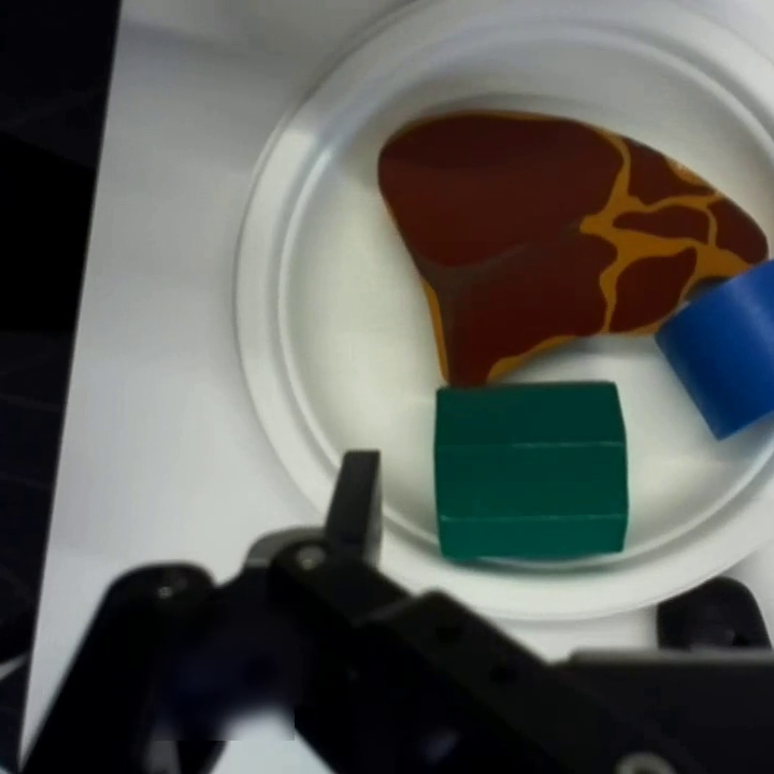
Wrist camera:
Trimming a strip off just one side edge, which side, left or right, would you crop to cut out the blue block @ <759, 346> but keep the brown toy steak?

right

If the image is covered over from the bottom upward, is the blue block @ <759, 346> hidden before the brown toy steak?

yes

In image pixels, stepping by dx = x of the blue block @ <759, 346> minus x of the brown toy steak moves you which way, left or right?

right

